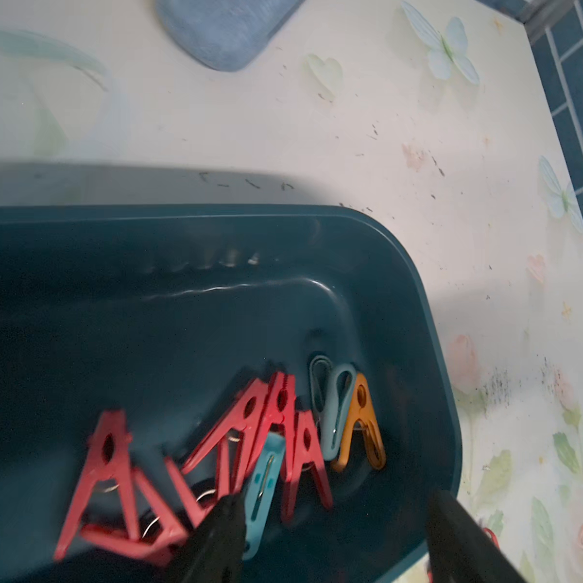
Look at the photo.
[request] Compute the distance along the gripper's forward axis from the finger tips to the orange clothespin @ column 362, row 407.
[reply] 0.098m ahead.
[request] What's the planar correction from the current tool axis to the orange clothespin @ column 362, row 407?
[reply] Move 0.017m right and 0.058m down.
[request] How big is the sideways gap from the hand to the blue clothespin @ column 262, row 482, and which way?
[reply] Approximately 0.038m left.
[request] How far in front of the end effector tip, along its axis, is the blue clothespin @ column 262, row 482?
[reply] Something like 0.052m.
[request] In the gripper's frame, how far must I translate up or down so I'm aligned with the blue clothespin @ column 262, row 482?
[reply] It's 0.063m down.
